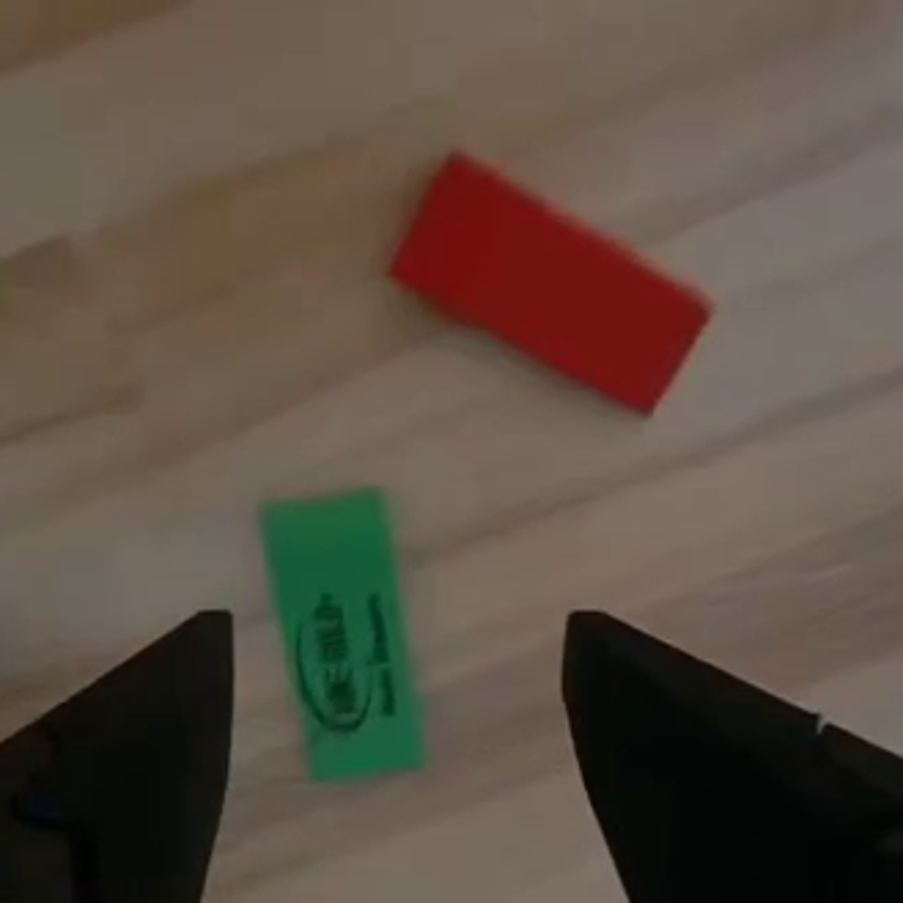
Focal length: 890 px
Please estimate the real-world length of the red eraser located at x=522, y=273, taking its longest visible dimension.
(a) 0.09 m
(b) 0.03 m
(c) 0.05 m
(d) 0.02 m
c

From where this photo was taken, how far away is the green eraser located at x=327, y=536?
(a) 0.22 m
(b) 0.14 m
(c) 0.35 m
b

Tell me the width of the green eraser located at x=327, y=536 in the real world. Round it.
0.02 m.

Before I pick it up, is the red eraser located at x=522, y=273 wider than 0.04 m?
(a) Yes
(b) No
b

